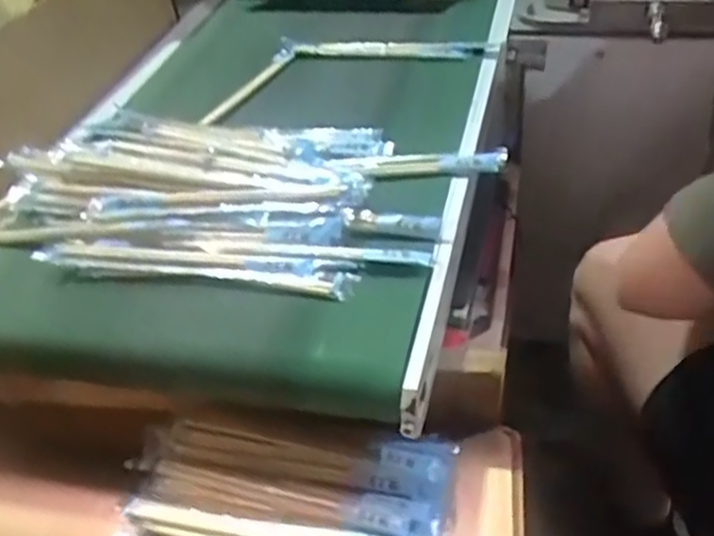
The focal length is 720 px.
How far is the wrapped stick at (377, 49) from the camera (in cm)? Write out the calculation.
Endpoints: (281, 49), (500, 49)
Actual span ≈ 25.0 cm
Apparent span = 500 - 281 = 219 px
Depth = focal length * actual span / apparent span = 720 * 25.0 / 219 = 82.2 cm
